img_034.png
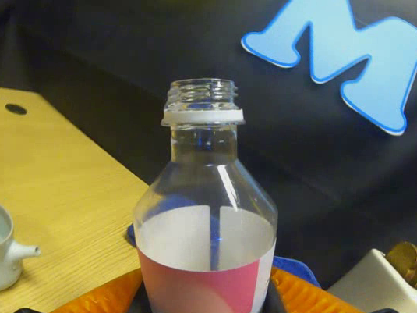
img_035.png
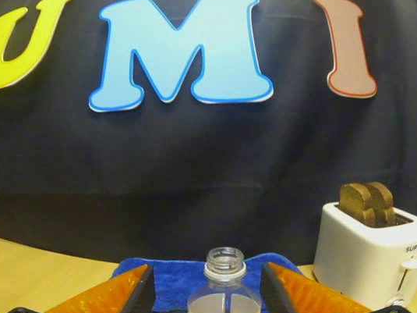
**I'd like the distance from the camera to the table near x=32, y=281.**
0.294 m

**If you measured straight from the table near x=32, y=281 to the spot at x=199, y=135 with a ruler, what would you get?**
0.417 m

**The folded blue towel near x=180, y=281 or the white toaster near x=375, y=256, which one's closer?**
The white toaster

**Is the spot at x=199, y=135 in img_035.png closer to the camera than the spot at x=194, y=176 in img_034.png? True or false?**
False

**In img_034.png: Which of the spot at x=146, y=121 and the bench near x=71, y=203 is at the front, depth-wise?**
The bench near x=71, y=203

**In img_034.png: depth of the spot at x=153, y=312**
0.102 m

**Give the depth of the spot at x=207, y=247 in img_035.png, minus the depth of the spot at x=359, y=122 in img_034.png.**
0.059 m

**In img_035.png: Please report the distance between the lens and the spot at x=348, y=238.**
0.256 m

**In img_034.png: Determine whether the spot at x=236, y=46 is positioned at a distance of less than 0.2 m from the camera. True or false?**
False

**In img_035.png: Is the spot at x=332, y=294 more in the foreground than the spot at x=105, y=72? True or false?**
True

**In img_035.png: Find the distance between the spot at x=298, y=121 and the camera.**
0.402 m

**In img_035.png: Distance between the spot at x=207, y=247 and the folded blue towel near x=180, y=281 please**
0.093 m

